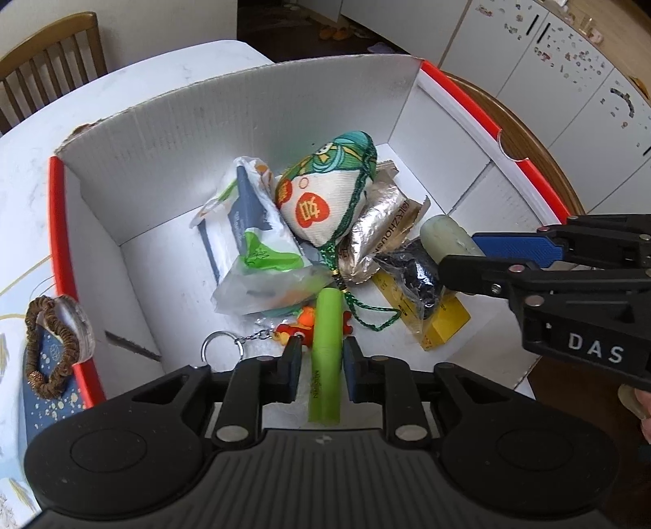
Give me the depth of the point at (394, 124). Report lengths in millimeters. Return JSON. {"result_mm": 270}
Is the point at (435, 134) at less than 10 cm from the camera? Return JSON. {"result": false}
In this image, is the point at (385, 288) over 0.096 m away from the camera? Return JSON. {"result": true}
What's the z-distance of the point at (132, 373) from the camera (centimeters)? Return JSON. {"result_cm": 12.1}
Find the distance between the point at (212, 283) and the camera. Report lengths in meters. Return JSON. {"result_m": 0.207}
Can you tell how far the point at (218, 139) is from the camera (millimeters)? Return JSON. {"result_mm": 185}
